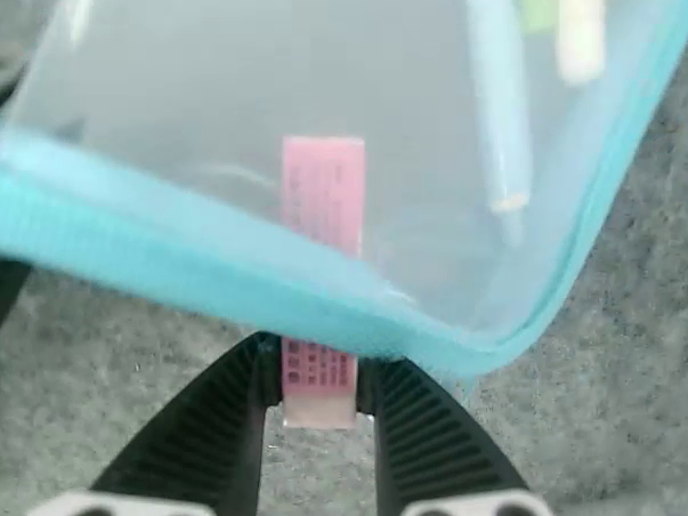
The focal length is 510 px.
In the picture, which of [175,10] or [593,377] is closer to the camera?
[175,10]

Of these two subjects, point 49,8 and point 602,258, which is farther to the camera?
point 602,258

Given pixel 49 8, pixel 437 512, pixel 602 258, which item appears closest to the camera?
pixel 437 512

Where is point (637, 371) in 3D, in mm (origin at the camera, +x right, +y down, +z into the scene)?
(117, 45, 202)

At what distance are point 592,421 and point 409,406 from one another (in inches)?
5.63

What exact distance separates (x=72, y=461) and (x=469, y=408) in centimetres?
16.6

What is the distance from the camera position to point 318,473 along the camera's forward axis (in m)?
0.218

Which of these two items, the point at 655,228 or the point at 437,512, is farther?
the point at 655,228

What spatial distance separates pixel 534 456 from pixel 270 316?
16.0cm

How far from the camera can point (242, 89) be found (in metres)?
0.167

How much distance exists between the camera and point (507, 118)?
17.4 centimetres

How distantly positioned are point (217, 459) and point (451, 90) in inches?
5.30

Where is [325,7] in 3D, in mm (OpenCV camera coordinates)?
(-6, -79, 163)

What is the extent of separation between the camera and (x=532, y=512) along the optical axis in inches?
2.92

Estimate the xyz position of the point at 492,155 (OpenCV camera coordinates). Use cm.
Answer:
(5.1, -3.5, 17.7)

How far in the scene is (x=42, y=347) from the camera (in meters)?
0.200

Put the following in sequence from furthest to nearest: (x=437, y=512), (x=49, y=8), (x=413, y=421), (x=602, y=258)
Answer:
(x=602, y=258)
(x=49, y=8)
(x=413, y=421)
(x=437, y=512)

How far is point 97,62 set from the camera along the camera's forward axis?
167 millimetres

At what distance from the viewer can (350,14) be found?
0.163 m

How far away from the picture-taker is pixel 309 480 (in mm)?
219

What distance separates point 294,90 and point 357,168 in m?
0.072

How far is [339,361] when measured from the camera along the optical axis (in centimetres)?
12.1

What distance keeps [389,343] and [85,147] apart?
0.120m
